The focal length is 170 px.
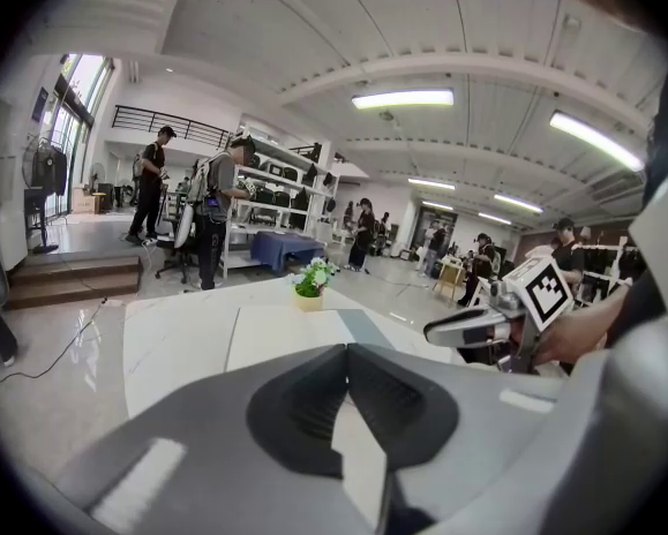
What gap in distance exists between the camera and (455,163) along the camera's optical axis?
2.954m

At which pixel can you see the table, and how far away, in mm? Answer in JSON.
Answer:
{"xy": [187, 344], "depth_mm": 302}

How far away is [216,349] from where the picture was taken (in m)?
0.320

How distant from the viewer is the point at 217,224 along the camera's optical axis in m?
1.469

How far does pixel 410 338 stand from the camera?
20.17 inches

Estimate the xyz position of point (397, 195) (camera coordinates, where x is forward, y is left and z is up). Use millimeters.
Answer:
(4983, -1980, 2260)

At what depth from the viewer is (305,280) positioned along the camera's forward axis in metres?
0.464

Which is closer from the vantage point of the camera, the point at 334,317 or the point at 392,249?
the point at 334,317

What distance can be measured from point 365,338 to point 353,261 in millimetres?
3559

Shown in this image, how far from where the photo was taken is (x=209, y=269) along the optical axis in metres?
1.592

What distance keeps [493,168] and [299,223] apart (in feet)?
14.573

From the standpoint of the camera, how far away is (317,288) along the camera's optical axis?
471 millimetres

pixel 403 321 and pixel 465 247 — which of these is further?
pixel 465 247

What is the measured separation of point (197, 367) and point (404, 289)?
134.91 inches

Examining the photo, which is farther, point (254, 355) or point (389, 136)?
point (389, 136)

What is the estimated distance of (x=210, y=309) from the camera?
1.435ft

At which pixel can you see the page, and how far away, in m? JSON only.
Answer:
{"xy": [280, 332], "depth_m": 0.309}

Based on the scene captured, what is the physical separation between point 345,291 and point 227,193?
6.621 ft

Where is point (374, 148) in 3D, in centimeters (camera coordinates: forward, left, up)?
(319.2, -84.8, 255.2)
